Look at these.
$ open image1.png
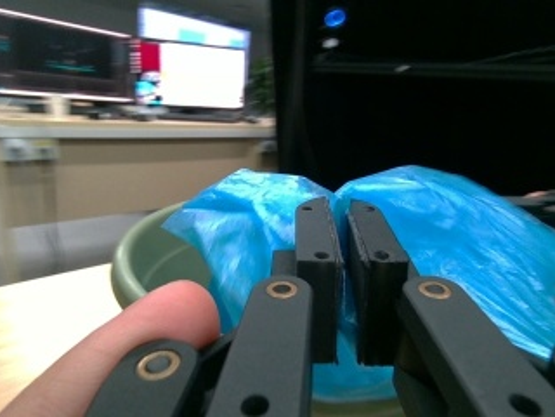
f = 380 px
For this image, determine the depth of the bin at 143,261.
22.9 centimeters.
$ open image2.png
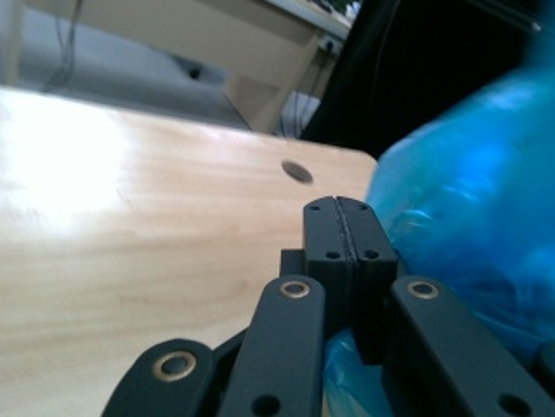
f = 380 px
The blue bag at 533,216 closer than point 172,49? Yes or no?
Yes.
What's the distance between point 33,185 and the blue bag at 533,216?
31.6 centimeters.
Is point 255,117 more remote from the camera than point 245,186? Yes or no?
Yes.
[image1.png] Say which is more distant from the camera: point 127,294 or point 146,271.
Point 146,271.
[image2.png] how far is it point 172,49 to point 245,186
133.3 centimeters.
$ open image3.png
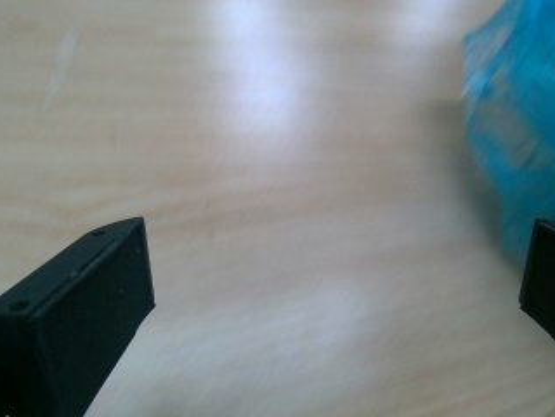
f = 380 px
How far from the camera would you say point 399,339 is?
15.1 centimeters.
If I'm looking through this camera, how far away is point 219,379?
13.4 centimeters.
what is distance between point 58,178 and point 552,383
23.2 centimeters.
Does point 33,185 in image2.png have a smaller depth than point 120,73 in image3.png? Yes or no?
No.
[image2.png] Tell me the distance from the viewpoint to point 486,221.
8.9 centimeters.
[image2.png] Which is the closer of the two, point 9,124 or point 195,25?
Point 9,124.
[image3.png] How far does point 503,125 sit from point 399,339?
12.3 centimeters.
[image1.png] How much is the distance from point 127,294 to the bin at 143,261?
5.0 centimeters.
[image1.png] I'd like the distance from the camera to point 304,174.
177.9 centimeters.
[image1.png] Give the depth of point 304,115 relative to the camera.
174.9 centimeters.
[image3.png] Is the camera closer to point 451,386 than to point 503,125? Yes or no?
Yes.
